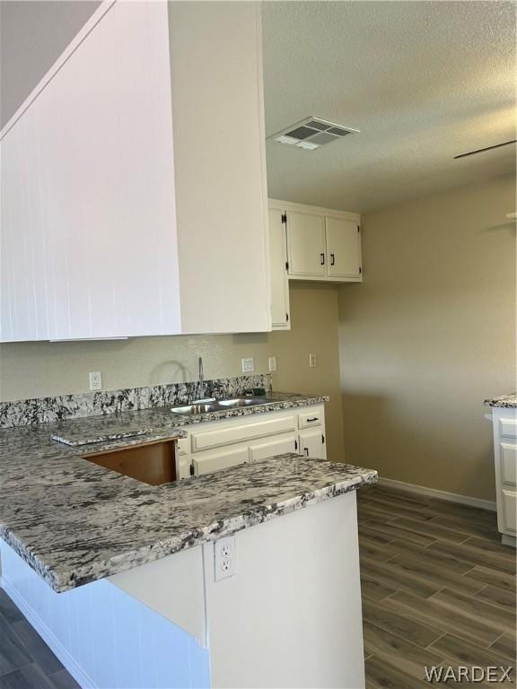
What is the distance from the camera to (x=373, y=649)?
218cm

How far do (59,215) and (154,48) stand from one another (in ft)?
2.82

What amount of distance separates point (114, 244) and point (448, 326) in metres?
3.26

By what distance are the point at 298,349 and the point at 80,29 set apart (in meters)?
3.28

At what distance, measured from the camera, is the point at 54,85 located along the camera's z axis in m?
1.81

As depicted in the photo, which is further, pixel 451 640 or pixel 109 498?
pixel 451 640

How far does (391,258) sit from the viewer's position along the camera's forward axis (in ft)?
14.6

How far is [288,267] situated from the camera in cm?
401

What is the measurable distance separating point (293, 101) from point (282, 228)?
172 centimetres

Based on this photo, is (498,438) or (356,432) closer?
(498,438)

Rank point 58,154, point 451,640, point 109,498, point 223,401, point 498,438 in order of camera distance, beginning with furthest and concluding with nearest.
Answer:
point 223,401
point 498,438
point 451,640
point 58,154
point 109,498

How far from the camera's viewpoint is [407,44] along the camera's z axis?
1.89m

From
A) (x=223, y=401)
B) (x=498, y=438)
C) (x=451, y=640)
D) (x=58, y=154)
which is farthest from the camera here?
(x=223, y=401)

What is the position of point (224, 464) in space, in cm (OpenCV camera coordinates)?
(-21, 73, 303)

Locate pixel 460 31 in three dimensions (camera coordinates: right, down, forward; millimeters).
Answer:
(746, -1157, 1830)

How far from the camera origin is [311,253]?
13.8ft

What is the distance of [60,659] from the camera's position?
2186 mm

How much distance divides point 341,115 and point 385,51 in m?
0.55

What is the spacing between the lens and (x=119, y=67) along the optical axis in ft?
4.42

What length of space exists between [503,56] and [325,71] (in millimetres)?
721

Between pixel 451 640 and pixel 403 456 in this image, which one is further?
pixel 403 456

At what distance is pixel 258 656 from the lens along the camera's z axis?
3.94 feet

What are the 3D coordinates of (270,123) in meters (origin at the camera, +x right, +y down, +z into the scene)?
(0.06, -1.13, 2.52)
